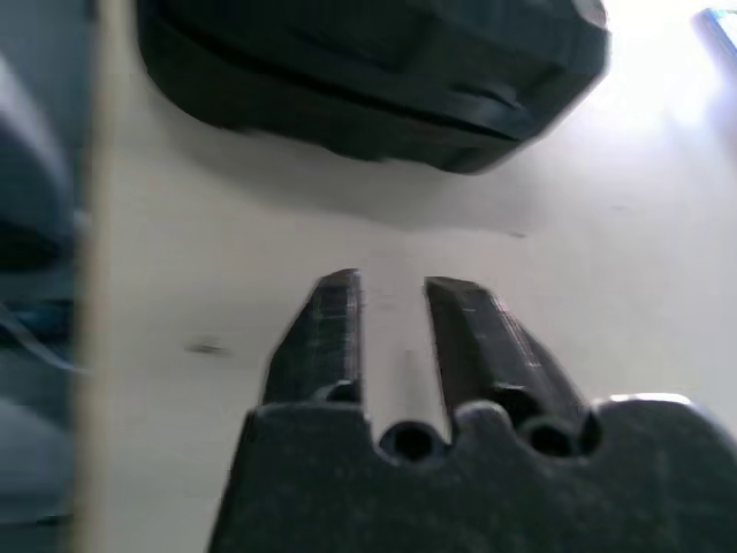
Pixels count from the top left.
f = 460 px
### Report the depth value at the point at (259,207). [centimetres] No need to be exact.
14 centimetres

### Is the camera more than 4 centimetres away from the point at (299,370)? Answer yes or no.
yes

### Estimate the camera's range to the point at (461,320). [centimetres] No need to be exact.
8 centimetres

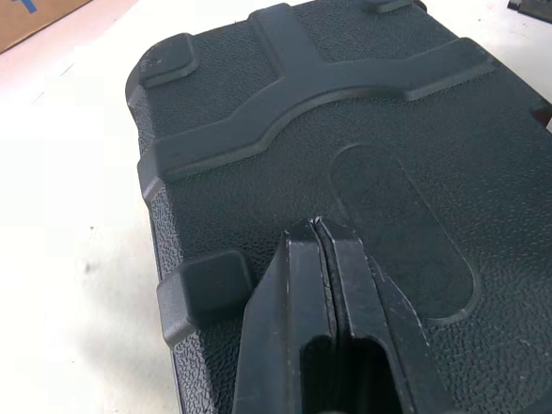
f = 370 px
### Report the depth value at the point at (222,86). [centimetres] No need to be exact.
14 centimetres

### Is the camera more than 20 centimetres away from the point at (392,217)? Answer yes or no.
no

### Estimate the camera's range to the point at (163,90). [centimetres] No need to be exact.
14 centimetres

